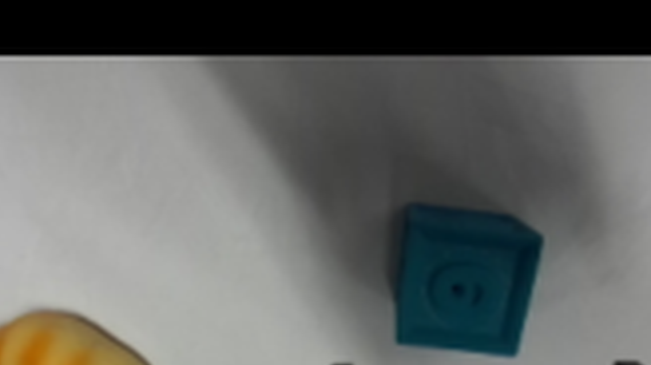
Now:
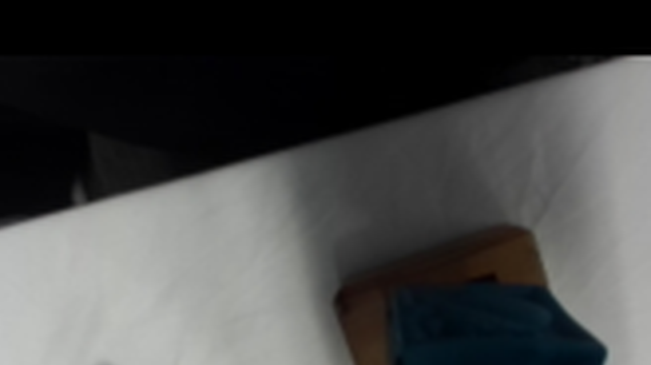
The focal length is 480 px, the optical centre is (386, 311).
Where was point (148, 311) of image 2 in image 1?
out of view
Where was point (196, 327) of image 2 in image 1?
out of view
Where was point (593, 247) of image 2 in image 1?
out of view
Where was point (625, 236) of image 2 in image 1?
out of view
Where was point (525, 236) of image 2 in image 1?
moved
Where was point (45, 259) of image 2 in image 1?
out of view
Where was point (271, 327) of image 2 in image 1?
out of view
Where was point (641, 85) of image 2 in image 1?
out of view
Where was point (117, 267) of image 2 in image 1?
out of view
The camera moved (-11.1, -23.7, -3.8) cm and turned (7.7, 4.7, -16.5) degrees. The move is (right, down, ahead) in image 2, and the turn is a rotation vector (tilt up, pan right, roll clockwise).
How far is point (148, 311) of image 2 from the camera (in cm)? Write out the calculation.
Match in image 1: out of view, so can't triangulate
Depth: about 24.3 cm
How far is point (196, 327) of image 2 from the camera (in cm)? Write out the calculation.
Match in image 1: out of view, so can't triangulate
Depth: about 24.4 cm
